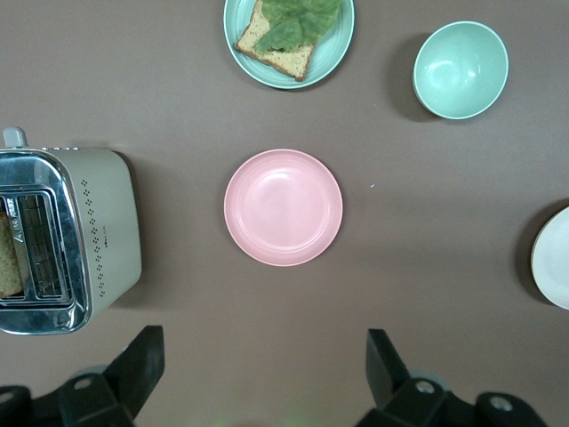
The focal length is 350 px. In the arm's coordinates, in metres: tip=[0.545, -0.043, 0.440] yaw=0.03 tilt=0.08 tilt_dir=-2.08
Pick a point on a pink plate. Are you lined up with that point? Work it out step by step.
Pink plate: at (283, 196)
Spot straight below the gripper: (291, 213)
Error right in the picture ≈ -0.014 m
Error up in the picture ≈ 0.031 m
Picture right, in the arm's axes = (cos(yaw), sin(yaw)) = (cos(0.03), sin(0.03)) = (1.000, 0.030)
Picture up, in the arm's axes = (-sin(yaw), cos(yaw)) = (-0.030, 1.000)
Move = error right · picture right + error up · picture up = -0.014 · (1.000, 0.030) + 0.031 · (-0.030, 1.000) = (-0.015, 0.031) m
Goal = tip + move = (0.545, -0.043) + (-0.015, 0.031) = (0.530, -0.012) m
Distance to move = √((-0.015)² + 0.031²) = 0.034 m
Lined up (within 0.02 m)? 0.034 ≥ 0.02, so no
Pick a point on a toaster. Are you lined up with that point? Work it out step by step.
Toaster: at (69, 242)
Spot straight below the gripper: (291, 213)
Error right in the picture ≈ -0.281 m
Error up in the picture ≈ -0.008 m
Picture right, in the arm's axes = (cos(yaw), sin(yaw)) = (cos(0.03), sin(0.03)) = (1.000, 0.030)
Picture up, in the arm's axes = (-sin(yaw), cos(yaw)) = (-0.030, 1.000)
Move = error right · picture right + error up · picture up = -0.281 · (1.000, 0.030) + (-0.008) · (-0.030, 1.000) = (-0.281, -0.016) m
Goal = tip + move = (0.545, -0.043) + (-0.281, -0.016) = (0.264, -0.059) m
Distance to move = √((-0.281)² + (-0.016)²) = 0.281 m
Lined up (within 0.02 m)? 0.281 ≥ 0.02, so no
